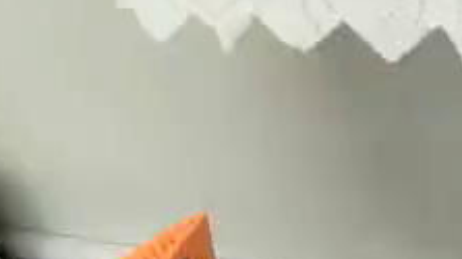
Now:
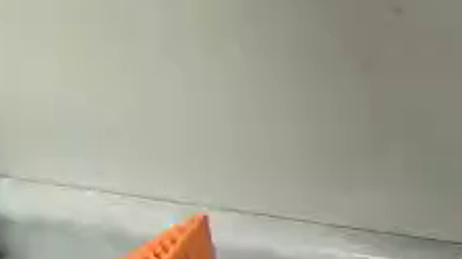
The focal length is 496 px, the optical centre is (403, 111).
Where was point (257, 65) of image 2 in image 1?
[295, 146]
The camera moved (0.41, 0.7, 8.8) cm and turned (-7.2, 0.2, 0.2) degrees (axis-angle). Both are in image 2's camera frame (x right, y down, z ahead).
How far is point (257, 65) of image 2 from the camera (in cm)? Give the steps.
In image 1: (295, 146)
Lens distortion: small
Without the rotation = (295, 146) rotated by (7.2, -0.2, -0.2) degrees = (293, 84)
Shift in x = 293 - 257 = 36 px
Pixels from centre = 293 - 403 = -110 px
Depth = (focal length * move right - pixels from centre * move ahead) / shift = (496 * 0.41 - (-110) * 8.8) / 36 = (203.36 - (-968)) / 36 = 1171.36 / 36 = 32.5 cm
